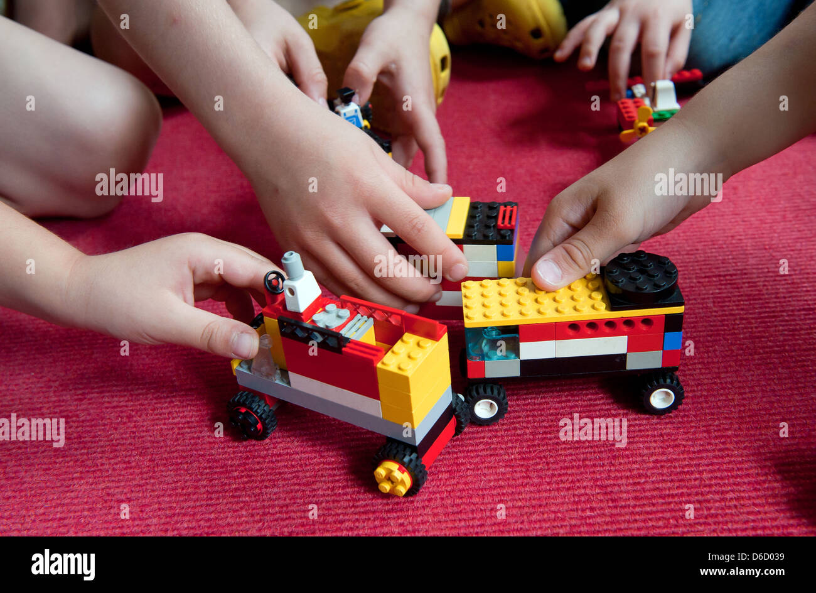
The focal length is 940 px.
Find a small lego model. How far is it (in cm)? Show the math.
Location: (351, 374)
Opposite edges: (256, 320), (459, 433)
Apparent span = √((459 - 256)² + (433 - 320)²) = 232 px
Physical span ≈ 9.6 cm
Depth = focal length × physical span / apparent span = 940 × 9.6 / 232 = 38.9 cm
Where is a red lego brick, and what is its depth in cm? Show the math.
Location: (396, 320)
Opposite edges: (340, 301), (443, 335)
Apparent span = √((443 - 340)² + (335 - 301)²) = 108 px
Physical span ≈ 4.5 cm
Depth = focal length × physical span / apparent span = 940 × 4.5 / 108 = 39.2 cm
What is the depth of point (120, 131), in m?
0.577
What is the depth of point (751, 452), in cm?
39.5
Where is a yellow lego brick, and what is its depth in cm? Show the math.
Location: (540, 303)
Opposite edges: (462, 299), (682, 308)
Apparent span = √((682 - 462)² + (308 - 299)²) = 220 px
Physical span ≈ 9.5 cm
Depth = focal length × physical span / apparent span = 940 × 9.5 / 220 = 40.6 cm
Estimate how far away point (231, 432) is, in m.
0.429
